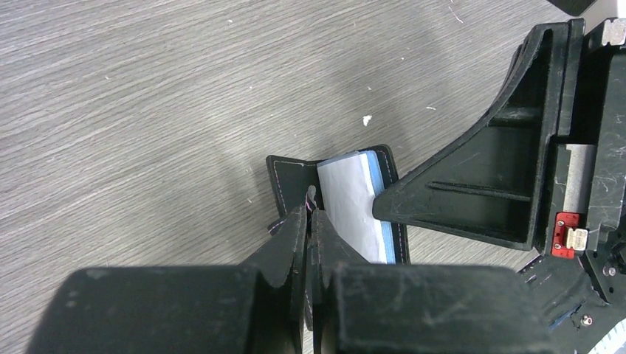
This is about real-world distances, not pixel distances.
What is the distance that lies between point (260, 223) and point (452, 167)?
0.138 metres

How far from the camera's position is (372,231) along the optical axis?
192 millimetres

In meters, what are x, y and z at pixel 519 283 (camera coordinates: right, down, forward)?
(0.022, 0.011, 0.033)

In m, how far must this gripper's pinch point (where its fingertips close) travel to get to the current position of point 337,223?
0.064

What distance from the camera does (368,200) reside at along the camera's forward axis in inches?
7.57

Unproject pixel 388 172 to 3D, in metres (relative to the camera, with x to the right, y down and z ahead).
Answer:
(0.047, -0.004, 0.196)

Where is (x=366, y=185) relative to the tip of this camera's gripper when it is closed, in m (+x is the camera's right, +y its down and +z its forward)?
(0.035, -0.014, 0.043)

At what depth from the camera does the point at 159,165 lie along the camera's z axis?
221 mm

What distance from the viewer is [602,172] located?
0.123m

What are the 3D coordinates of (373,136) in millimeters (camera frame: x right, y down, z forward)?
(51, -35, 268)

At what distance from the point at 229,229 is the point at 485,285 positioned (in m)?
0.214

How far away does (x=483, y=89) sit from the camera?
12.01 inches

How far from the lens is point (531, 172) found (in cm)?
14.5

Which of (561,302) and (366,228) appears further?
(561,302)

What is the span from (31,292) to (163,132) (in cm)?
12.7

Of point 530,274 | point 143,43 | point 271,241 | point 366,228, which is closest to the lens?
point 271,241

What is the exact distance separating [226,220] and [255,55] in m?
0.128

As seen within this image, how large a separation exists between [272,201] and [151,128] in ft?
0.326

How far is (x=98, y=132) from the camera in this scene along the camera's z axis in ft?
0.694

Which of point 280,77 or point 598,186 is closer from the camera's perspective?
point 598,186

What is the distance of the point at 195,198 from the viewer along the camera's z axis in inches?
8.89

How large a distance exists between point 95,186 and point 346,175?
16.5cm

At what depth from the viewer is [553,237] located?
0.135 meters

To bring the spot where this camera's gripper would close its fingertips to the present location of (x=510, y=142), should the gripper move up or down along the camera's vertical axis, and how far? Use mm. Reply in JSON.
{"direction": "up", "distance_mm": 35}

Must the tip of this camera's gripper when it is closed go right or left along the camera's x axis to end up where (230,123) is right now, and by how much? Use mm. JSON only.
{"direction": "left", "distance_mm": 58}

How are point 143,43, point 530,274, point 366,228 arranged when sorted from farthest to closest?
point 530,274
point 143,43
point 366,228

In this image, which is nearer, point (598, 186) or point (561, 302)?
point (598, 186)
